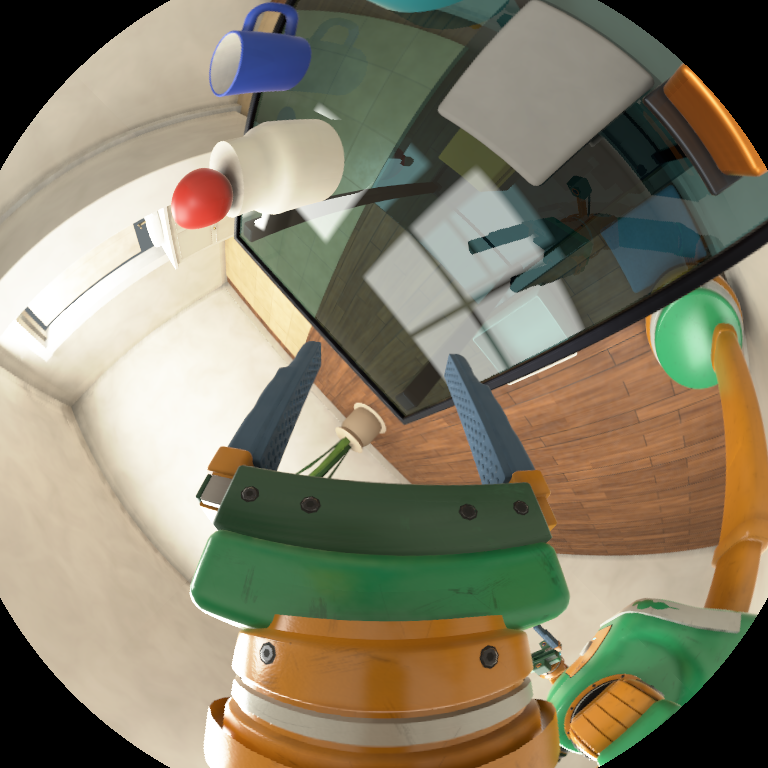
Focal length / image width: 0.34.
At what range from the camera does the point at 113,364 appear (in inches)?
74.05

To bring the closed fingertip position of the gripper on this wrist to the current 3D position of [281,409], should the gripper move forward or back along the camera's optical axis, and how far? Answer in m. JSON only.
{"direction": "back", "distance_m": 0.068}

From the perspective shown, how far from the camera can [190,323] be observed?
8.100 ft

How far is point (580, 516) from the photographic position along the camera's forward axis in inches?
57.51

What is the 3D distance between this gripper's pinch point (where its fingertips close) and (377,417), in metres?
2.265

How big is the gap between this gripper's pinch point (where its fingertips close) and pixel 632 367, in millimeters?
1190

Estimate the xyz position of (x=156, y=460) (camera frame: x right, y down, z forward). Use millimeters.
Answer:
(-2298, 773, 1900)

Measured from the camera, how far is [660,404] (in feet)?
2.342

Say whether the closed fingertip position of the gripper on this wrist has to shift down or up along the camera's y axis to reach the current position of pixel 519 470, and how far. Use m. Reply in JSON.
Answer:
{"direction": "down", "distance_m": 0.046}

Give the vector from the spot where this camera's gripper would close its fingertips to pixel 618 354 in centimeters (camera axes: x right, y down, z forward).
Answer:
(96.0, -10.5, 61.3)

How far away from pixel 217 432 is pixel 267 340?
1180mm

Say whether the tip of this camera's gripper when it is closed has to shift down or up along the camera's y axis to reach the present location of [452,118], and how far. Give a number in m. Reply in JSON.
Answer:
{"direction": "up", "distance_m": 0.161}

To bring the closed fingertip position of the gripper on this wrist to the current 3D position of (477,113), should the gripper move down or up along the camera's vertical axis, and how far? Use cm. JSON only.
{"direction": "up", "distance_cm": 15.6}

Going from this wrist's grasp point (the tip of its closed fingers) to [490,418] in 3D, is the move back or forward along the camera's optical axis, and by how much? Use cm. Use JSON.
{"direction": "back", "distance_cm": 6.1}

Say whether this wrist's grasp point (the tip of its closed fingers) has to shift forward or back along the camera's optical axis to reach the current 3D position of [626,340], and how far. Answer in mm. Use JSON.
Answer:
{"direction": "forward", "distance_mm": 558}

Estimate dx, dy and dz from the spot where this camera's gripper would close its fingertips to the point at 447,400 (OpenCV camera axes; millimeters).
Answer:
(76, 36, 145)

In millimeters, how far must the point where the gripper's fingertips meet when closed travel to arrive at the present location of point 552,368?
1175

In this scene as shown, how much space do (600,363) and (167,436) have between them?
3400 millimetres

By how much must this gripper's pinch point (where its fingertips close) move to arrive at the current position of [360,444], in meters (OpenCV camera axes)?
(-0.207, 0.548, 2.116)

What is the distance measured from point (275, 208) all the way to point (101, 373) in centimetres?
346.3
